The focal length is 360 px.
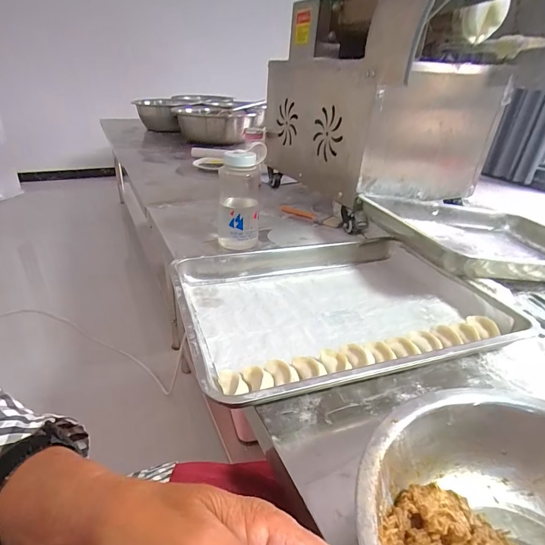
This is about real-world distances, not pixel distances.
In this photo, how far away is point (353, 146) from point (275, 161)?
0.43 m

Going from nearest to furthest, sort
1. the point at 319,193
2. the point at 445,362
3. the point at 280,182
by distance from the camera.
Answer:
the point at 445,362, the point at 319,193, the point at 280,182

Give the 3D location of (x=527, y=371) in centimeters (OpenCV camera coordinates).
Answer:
(35.0, 13.7, 51.5)

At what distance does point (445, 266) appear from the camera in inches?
23.45

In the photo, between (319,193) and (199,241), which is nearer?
(199,241)

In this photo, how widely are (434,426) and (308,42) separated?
1.02 meters

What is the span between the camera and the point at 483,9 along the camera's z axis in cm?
66.0

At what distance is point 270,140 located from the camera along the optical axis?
3.988 ft

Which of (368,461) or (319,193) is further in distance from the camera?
(319,193)

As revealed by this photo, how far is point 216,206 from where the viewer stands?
102.8 centimetres

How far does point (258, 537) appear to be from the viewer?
13.1 centimetres

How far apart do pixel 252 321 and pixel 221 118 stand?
162.9cm

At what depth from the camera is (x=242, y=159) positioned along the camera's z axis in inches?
28.85

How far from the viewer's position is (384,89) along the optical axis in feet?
2.34

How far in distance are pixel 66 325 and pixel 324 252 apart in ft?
4.40

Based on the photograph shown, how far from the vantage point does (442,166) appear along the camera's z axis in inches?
36.29

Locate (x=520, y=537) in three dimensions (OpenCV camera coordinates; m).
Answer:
(0.215, 0.231, 0.316)

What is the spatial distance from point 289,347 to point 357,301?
0.587 ft

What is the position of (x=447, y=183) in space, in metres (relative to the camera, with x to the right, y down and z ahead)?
(0.434, -0.219, 0.943)

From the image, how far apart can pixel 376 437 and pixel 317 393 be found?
15.3 centimetres

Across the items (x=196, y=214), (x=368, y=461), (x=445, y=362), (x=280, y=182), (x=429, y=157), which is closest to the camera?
(x=368, y=461)

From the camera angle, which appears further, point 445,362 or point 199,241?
point 199,241

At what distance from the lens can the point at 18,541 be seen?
14.9 centimetres
